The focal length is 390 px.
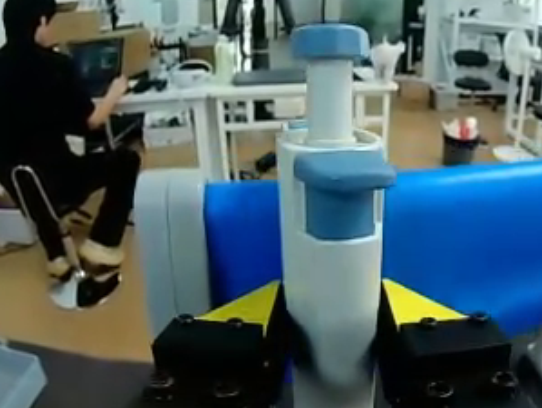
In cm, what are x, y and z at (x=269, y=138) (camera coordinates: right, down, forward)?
(-1.7, -54.8, 323.0)

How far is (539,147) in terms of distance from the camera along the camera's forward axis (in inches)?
97.78

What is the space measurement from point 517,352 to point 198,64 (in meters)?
1.75

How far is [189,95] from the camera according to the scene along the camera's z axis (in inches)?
59.50

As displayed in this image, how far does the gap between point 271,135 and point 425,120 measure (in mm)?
1483

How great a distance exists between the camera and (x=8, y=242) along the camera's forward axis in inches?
72.40

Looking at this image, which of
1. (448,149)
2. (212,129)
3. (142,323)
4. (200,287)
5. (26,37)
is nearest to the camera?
(200,287)

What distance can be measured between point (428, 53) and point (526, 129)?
1798mm

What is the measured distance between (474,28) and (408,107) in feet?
4.42

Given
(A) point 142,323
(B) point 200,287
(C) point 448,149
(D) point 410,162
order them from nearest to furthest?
(B) point 200,287 < (A) point 142,323 < (C) point 448,149 < (D) point 410,162

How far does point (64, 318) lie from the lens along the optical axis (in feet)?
4.72

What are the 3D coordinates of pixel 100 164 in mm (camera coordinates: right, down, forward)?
(-708, -139, 1481)

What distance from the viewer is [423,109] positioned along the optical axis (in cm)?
372.8

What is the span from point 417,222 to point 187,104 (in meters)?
1.53

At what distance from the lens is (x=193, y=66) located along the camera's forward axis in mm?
1730

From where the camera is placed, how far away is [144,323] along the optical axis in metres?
1.45

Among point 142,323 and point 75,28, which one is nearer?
point 142,323

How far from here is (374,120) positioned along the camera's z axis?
159.2cm

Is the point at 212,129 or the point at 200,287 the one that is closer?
the point at 200,287

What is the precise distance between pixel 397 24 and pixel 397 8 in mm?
253

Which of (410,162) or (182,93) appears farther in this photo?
(410,162)

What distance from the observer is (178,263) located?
0.357 feet

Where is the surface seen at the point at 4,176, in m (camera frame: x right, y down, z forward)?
(-0.992, -0.051, 1.176)
